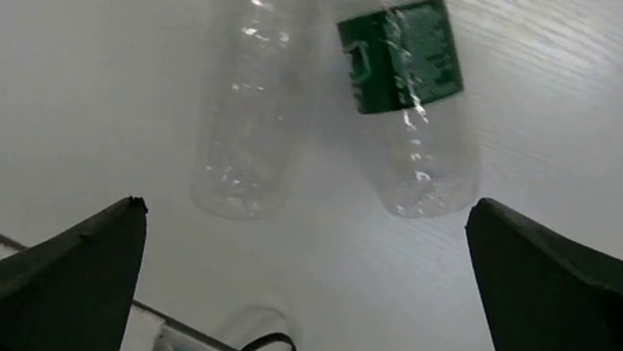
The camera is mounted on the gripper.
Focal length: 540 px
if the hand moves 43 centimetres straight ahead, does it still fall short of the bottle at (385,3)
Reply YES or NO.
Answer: NO.
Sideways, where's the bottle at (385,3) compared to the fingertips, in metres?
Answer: right by 0.045
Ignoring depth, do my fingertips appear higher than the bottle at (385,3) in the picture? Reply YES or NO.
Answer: NO.
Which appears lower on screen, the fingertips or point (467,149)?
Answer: The fingertips.
